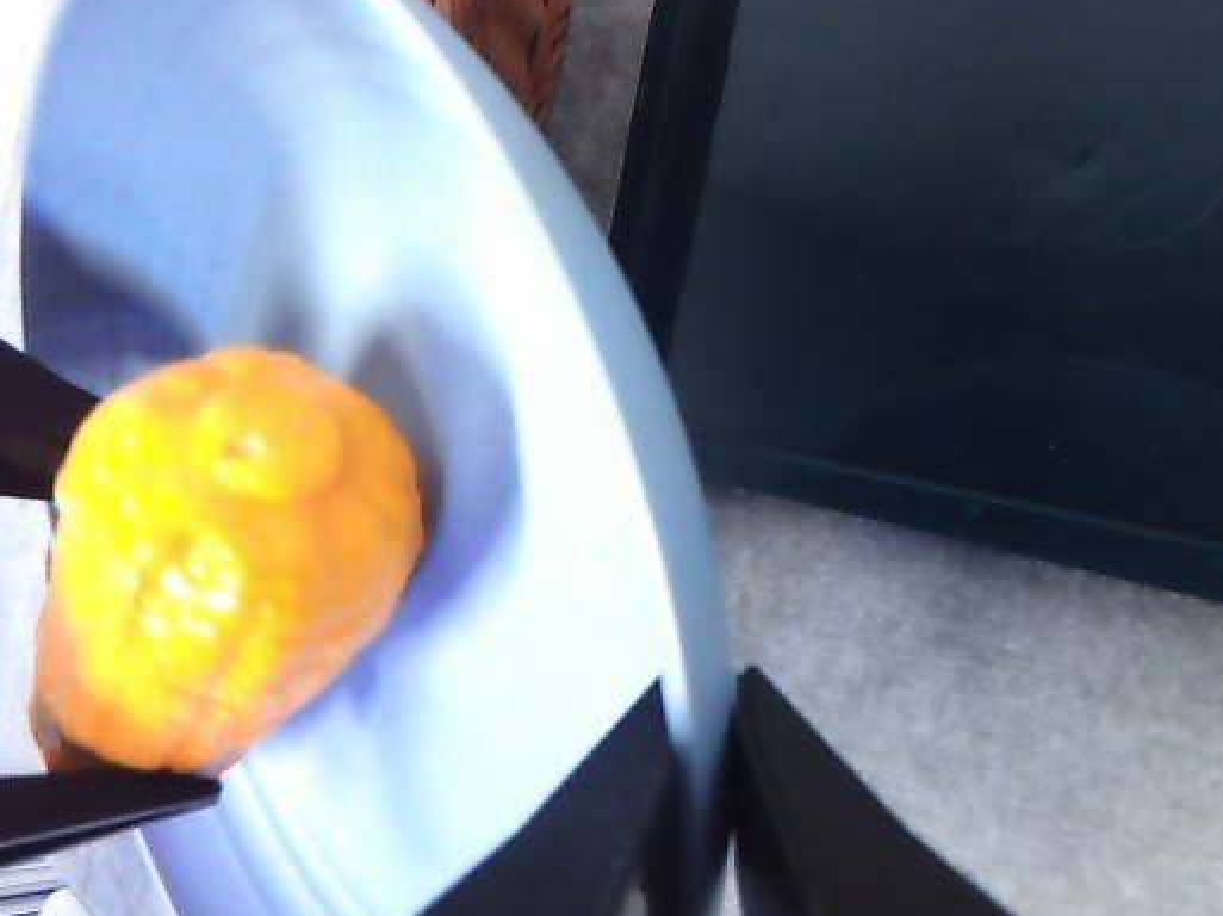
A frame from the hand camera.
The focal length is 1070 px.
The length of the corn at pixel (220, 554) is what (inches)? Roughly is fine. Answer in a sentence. From one end to the other, the corn at pixel (220, 554) is roughly 3 in.
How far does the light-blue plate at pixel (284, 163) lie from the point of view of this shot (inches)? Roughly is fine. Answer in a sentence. Along the camera's viewing axis, the light-blue plate at pixel (284, 163) is 6 in out.
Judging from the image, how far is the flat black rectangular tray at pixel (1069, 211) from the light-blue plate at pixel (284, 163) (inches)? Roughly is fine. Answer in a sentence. The flat black rectangular tray at pixel (1069, 211) and the light-blue plate at pixel (284, 163) sit about 6 in from each other.
